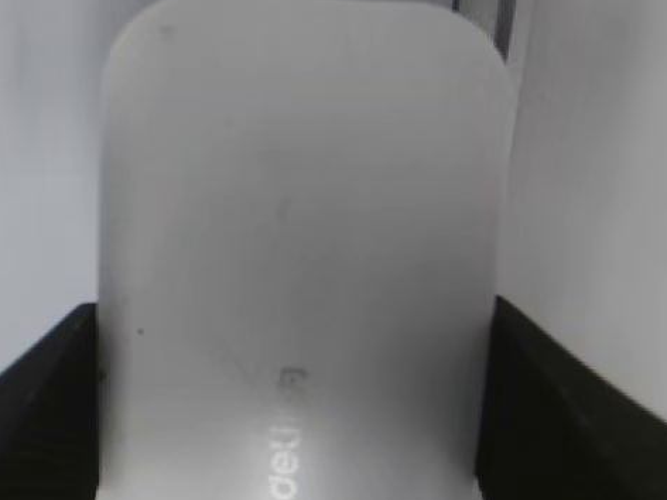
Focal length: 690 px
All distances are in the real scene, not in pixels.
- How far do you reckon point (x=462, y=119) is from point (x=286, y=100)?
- About 26 millimeters.
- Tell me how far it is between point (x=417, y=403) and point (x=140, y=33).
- About 68 millimeters.
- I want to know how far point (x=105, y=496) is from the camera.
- About 109 millimeters.
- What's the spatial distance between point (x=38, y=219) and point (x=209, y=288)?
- About 88 millimeters.
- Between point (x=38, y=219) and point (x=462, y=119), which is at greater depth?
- Point (x=38, y=219).
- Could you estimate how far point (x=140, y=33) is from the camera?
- About 95 millimeters.
